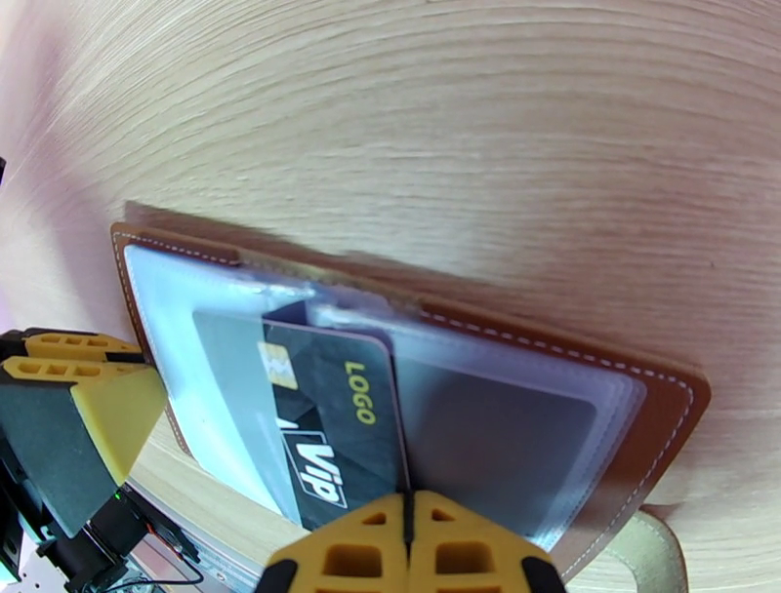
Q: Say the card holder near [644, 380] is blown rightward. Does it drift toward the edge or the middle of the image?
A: the edge
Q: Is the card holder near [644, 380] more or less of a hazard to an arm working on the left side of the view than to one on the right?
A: less
